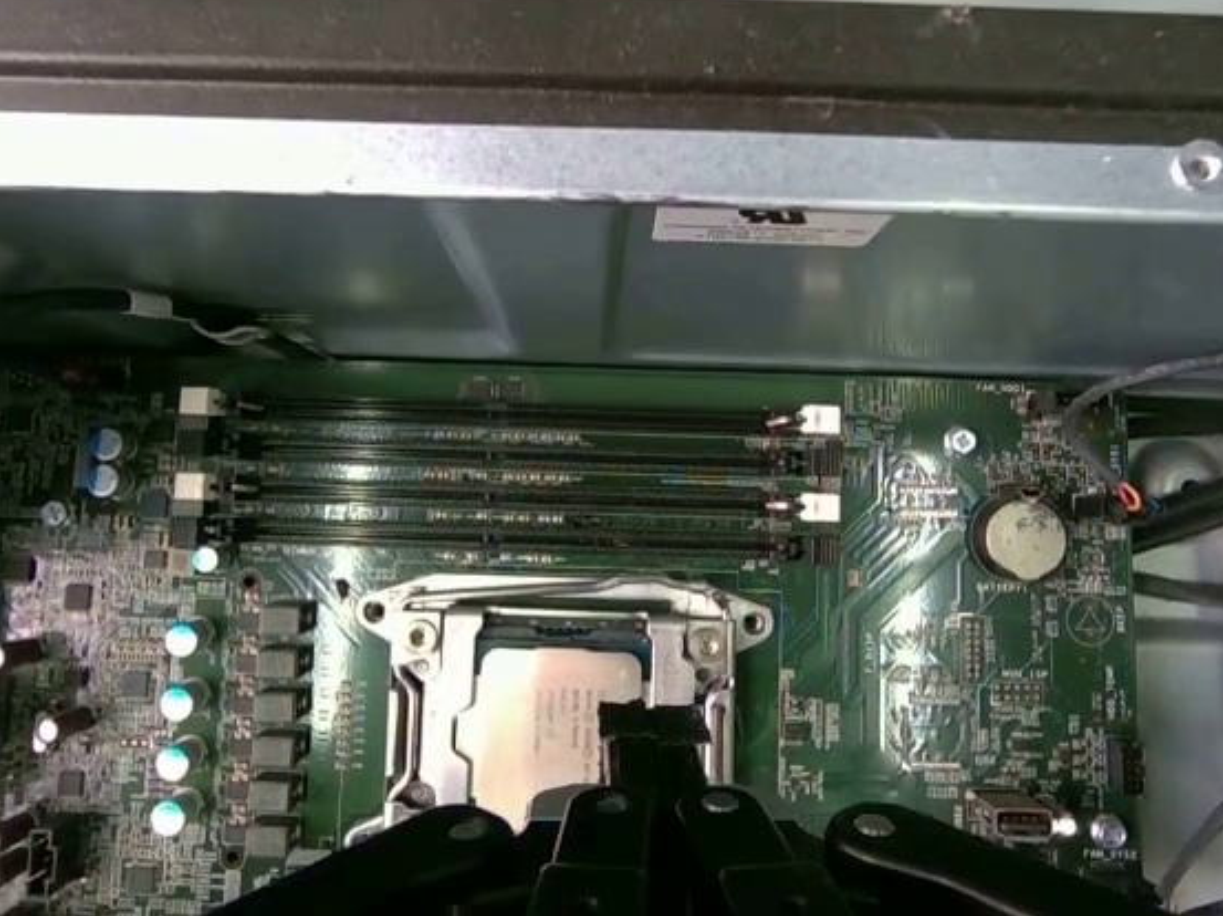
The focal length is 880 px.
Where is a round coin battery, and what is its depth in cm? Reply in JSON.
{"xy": [1018, 532], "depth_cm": 21.4}
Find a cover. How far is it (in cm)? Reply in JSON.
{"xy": [423, 636], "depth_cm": 21.1}
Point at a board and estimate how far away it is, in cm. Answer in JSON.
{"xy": [907, 616], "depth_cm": 21.7}
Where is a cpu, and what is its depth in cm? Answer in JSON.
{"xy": [542, 711], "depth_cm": 20.7}
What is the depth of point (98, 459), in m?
0.217
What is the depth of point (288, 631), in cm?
21.0
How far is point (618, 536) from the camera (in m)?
0.217
